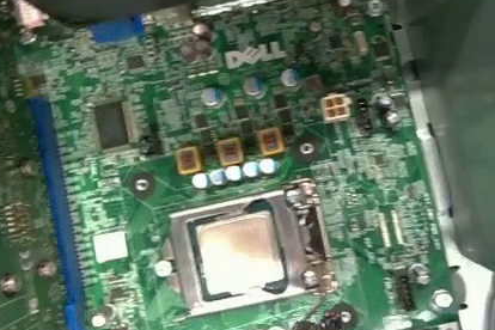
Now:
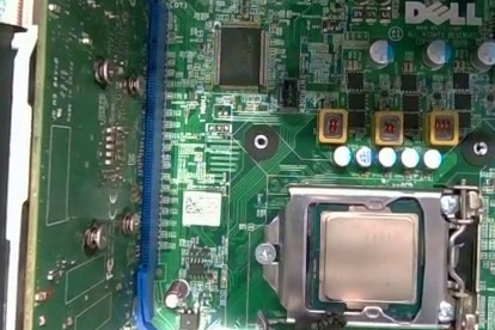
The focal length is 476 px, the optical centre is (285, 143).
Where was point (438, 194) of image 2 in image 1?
[281, 191]
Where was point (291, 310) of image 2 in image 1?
[192, 306]
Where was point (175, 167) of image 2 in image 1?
[83, 220]
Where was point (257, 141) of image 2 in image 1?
[139, 185]
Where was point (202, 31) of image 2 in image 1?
[80, 113]
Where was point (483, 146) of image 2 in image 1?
[309, 146]
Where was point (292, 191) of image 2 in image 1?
[172, 217]
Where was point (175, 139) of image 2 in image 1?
[78, 199]
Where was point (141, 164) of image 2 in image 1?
[52, 224]
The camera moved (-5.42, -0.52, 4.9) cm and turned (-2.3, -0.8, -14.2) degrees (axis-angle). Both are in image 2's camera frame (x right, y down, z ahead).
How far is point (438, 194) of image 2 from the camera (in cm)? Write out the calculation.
In image 1: (281, 191)
Lens distortion: small
Without the rotation = (281, 191) rotated by (2.3, 0.8, 14.2) degrees = (278, 170)
Shift in x = 278 - 438 = -160 px
Pixels from centre = 278 - 285 = -7 px
Depth = (focal length * move right - pixels from centre * move ahead) / shift = (476 * (-5.42) - (-7) * 4.9) / (-160) = (-2579.92 - (-34.3)) / (-160) = -2545.62 / (-160) = 15.9 cm
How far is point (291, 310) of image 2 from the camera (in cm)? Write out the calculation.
In image 1: (192, 306)
Lens distortion: small
Without the rotation = (192, 306) rotated by (2.3, 0.8, 14.2) degrees = (166, 258)
Shift in x = 166 - 291 = -125 px
Pixels from centre = 166 - 285 = -119 px
Depth = (focal length * move right - pixels from centre * move ahead) / shift = (476 * (-5.42) - (-119) * 4.9) / (-125) = (-2579.92 - (-583.1)) / (-125) = -1996.82 / (-125) = 16.0 cm
